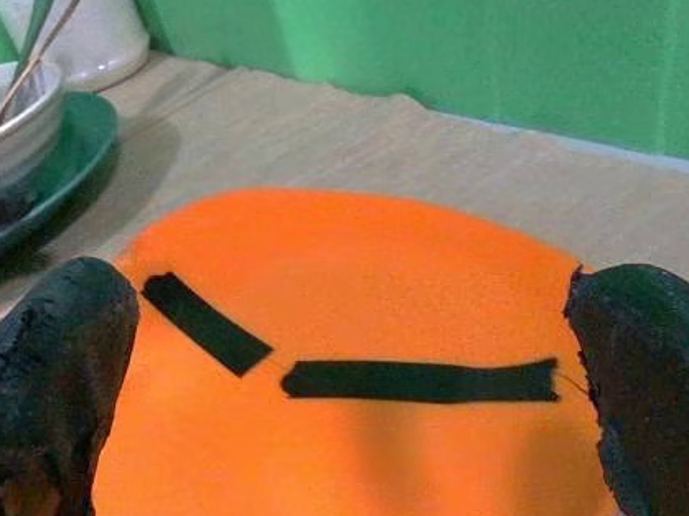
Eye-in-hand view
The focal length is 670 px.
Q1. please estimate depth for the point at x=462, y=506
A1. It's roughly 18.1 centimeters from the lens.

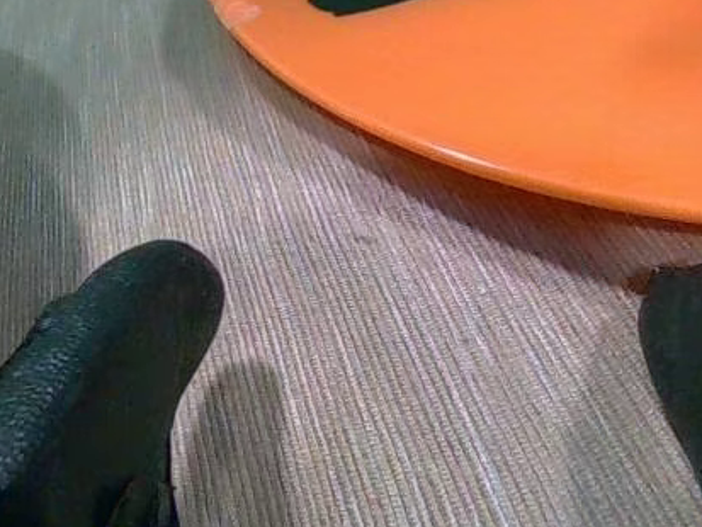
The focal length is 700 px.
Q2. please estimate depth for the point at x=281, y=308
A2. It's roughly 12.5 centimeters from the lens.

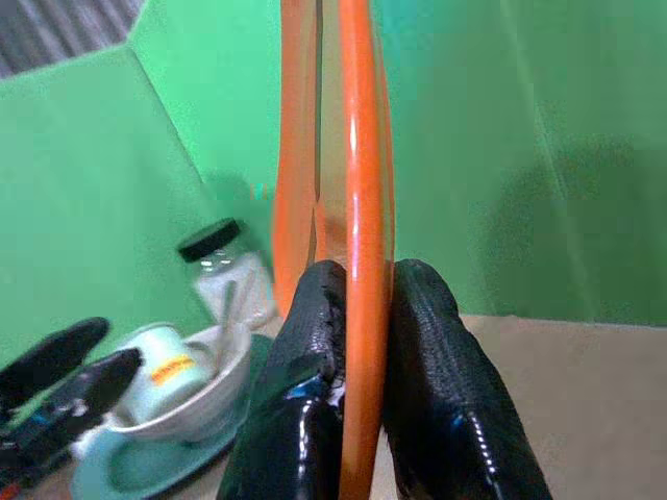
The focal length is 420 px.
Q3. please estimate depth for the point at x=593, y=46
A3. It's roughly 23.5 centimeters from the lens.

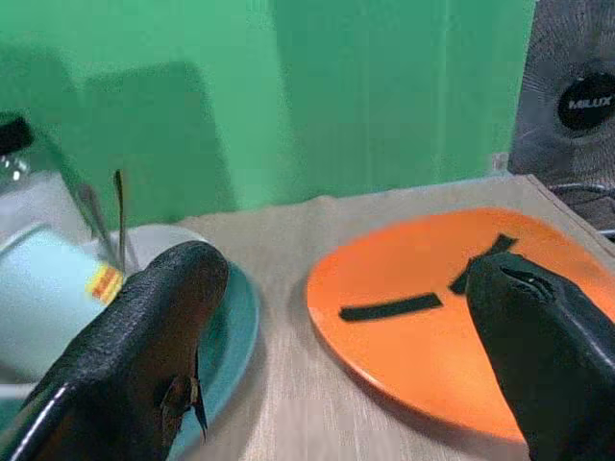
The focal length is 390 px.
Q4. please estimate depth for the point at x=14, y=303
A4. It's roughly 22.0 centimeters from the lens.

